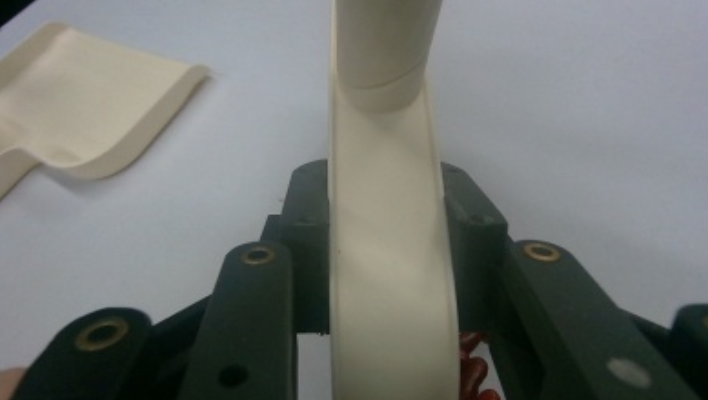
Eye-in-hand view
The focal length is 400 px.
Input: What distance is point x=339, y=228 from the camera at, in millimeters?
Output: 84 mm
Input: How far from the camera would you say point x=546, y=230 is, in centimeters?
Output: 16.5 cm
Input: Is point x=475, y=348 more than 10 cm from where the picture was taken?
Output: Yes
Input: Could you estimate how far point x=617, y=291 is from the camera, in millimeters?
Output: 148 mm
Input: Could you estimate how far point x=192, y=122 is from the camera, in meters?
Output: 0.242 m
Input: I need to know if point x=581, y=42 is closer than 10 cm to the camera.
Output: No
